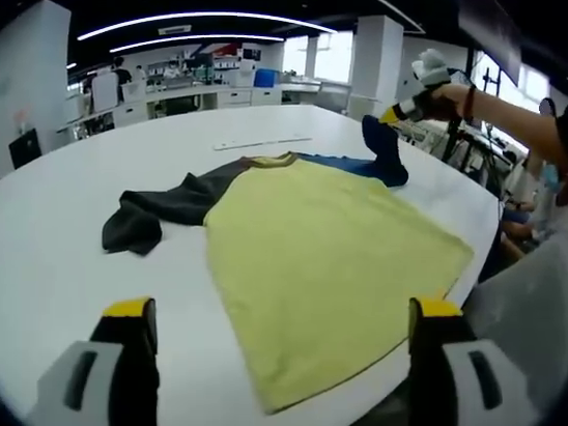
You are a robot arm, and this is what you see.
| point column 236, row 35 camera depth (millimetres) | 4953 |
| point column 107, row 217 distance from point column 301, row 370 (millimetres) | 366 |
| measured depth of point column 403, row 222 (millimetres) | 329 |
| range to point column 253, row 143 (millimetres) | 576 |
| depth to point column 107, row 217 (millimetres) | 284 |
